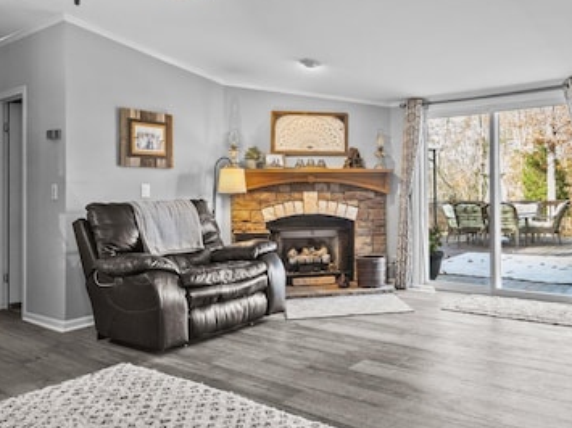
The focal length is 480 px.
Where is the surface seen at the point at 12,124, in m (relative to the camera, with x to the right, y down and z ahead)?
(-2.57, -0.87, 5.18)

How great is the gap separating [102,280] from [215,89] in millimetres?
2585

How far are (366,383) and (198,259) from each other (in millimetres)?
2188

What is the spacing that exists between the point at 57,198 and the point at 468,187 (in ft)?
13.4

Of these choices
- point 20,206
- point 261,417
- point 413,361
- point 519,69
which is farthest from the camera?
point 20,206

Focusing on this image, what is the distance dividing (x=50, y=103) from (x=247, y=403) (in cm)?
318

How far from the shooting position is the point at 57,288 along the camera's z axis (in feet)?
14.4

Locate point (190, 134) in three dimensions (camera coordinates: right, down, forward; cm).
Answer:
(-95, -84, 531)

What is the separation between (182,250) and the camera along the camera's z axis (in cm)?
445

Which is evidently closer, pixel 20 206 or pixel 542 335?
pixel 542 335

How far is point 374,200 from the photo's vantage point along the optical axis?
19.4 ft

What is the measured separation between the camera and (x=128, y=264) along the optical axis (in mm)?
3674

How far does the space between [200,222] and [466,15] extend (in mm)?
2985

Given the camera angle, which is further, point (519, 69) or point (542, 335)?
point (519, 69)

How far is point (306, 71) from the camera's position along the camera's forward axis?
4.97 meters

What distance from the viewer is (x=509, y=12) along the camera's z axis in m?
3.10

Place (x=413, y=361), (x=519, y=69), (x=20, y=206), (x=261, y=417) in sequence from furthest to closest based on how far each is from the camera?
(x=20, y=206) > (x=519, y=69) > (x=413, y=361) > (x=261, y=417)

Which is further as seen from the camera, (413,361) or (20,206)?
(20,206)

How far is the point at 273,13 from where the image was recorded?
3.64m

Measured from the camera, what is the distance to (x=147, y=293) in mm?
3568

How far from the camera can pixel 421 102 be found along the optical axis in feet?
18.2

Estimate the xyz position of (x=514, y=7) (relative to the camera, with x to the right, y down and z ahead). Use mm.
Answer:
(1538, -1397, 3020)

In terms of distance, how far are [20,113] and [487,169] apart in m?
4.82
